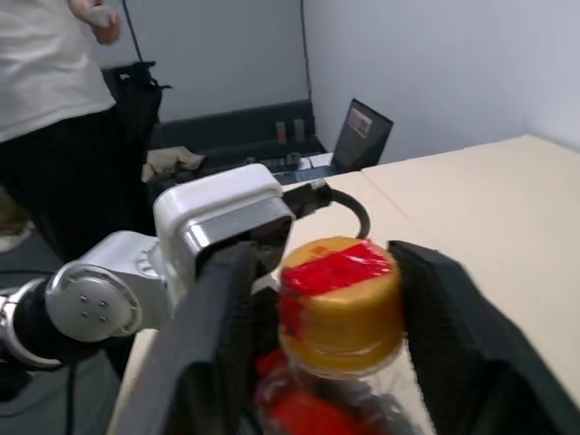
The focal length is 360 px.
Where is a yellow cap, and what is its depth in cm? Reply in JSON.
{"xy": [341, 304], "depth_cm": 8.3}
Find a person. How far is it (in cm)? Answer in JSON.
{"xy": [55, 82], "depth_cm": 77.8}
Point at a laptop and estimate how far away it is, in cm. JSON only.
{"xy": [362, 133], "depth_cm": 92.5}
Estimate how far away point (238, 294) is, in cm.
7.3
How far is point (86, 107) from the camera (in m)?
0.818
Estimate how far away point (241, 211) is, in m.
0.131
